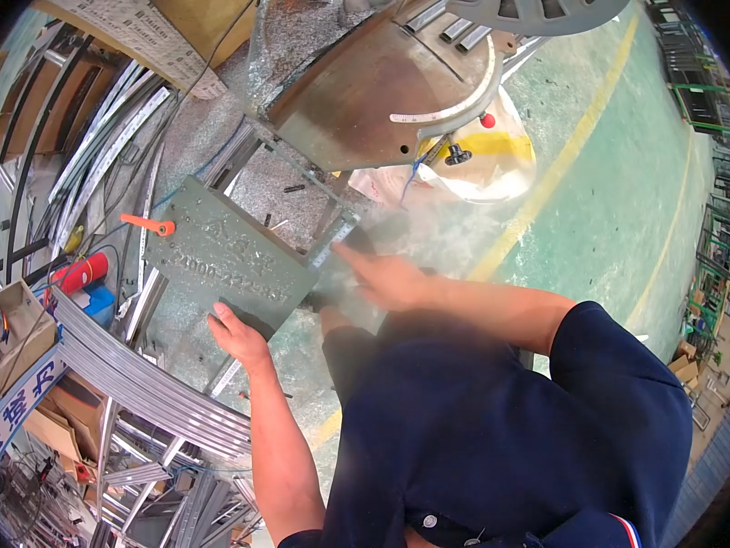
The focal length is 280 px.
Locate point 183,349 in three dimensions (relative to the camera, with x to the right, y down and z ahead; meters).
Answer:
(-0.952, 0.388, 1.210)

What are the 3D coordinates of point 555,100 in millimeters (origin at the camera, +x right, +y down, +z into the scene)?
(1126, -1031, 1122)

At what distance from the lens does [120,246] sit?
988 mm

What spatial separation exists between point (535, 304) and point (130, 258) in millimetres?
1546

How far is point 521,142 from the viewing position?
0.655 metres

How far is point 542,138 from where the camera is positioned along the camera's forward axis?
47.53 inches

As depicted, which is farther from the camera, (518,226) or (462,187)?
(518,226)

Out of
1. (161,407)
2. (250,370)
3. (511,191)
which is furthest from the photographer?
(511,191)

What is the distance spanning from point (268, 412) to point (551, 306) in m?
0.438

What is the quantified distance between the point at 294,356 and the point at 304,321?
0.208m

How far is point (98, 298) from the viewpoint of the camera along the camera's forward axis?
3.308ft

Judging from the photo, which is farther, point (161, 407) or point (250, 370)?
point (161, 407)

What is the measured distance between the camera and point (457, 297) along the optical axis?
41.6 cm

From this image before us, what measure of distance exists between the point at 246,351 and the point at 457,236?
114.3cm

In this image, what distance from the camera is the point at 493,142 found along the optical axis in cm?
78.6

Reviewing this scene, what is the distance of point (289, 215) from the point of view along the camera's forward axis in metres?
1.146

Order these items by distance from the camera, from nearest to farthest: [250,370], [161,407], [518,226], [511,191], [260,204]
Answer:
[250,370]
[161,407]
[511,191]
[260,204]
[518,226]

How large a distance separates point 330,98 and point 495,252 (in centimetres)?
119.9

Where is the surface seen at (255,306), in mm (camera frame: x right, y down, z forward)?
(-177, 52, 430)

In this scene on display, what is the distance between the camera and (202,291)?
0.407 meters

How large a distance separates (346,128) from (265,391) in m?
0.445

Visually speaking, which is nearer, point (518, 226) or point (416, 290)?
point (416, 290)

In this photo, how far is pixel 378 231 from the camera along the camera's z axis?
1253mm
